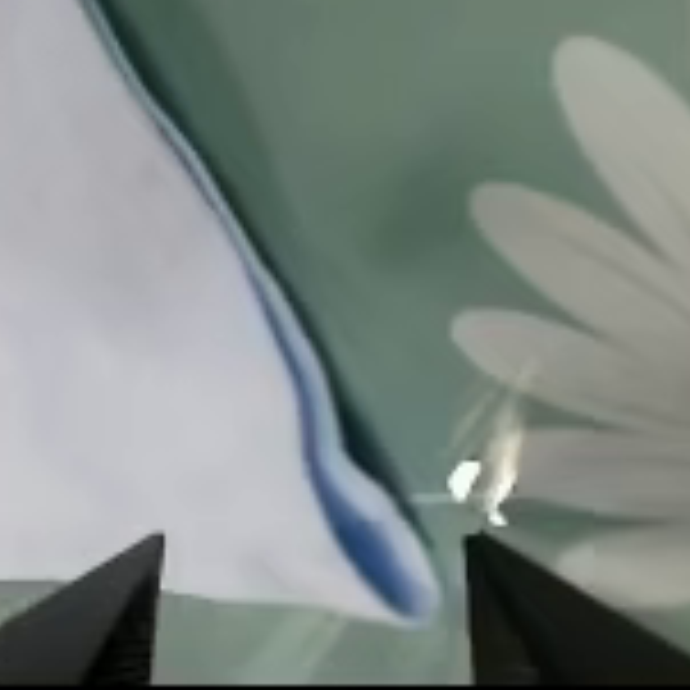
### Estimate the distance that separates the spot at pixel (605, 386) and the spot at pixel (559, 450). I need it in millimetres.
14 mm

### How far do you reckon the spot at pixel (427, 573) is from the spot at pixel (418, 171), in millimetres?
77 mm

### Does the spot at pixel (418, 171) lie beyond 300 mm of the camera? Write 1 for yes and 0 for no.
0

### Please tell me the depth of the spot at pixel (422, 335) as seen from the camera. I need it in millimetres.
148 mm

